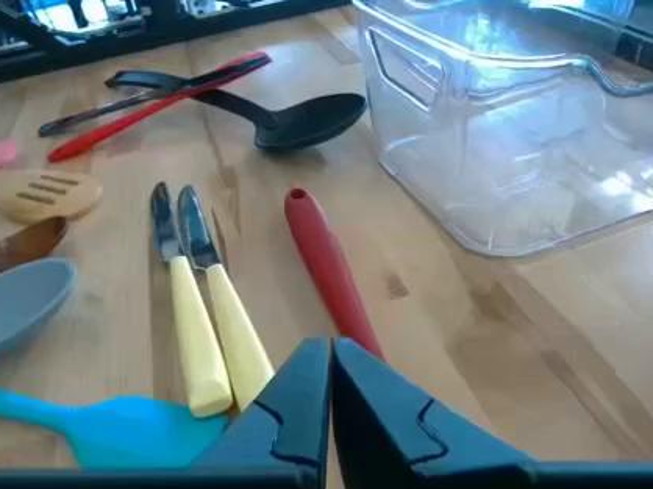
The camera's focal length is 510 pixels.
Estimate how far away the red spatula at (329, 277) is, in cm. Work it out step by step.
Actual size ≈ 2.1 cm
Opposite edges: (314, 285), (349, 268)
Size in pixels = √((349 − 314)² + (285 − 268)²) = 39 px
Depth = focal length × actual size ÷ size in pixels = 510 × 2.1 ÷ 39 = 27.5 cm
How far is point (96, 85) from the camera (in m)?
0.560
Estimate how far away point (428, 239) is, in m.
0.284
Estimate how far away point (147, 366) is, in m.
0.244
